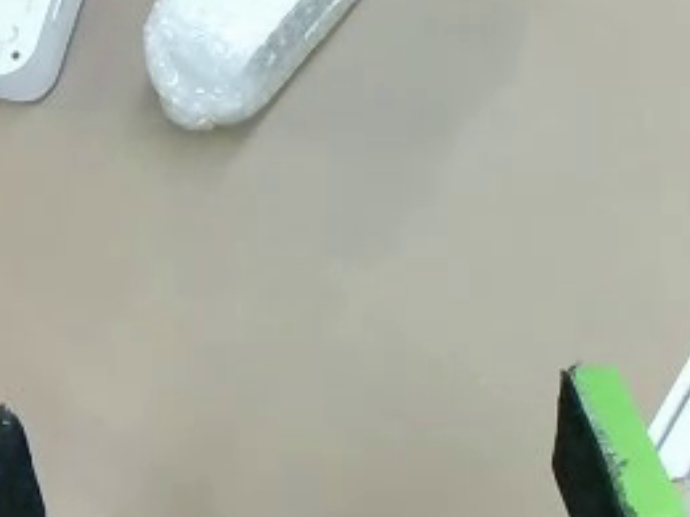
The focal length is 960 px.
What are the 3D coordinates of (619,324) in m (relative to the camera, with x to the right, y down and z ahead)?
(0.134, 0.034, 0.458)

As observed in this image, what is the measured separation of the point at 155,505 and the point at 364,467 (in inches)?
3.89

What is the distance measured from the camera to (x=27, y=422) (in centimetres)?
43.6

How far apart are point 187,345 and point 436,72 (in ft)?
0.588

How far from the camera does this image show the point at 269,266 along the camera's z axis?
0.452 m

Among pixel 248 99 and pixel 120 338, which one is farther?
pixel 120 338

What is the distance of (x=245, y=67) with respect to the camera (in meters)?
0.391

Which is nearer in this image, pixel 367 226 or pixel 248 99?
pixel 248 99

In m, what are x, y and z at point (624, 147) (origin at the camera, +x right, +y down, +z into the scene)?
(0.141, -0.053, 0.468)

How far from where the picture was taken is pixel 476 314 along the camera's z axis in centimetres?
45.5

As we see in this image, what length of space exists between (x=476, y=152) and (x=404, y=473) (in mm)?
157

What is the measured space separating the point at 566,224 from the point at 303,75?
0.148 metres

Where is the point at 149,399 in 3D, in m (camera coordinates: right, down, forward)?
(-0.090, 0.067, 0.441)

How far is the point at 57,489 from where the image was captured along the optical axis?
1.423 ft

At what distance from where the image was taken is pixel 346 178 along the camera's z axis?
1.503ft

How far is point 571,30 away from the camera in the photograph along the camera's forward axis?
47.3 centimetres

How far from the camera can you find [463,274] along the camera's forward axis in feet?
1.497

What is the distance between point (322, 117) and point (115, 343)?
0.147 meters

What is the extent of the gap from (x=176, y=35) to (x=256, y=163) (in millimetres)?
90

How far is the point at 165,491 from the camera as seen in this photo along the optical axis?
43.7 cm
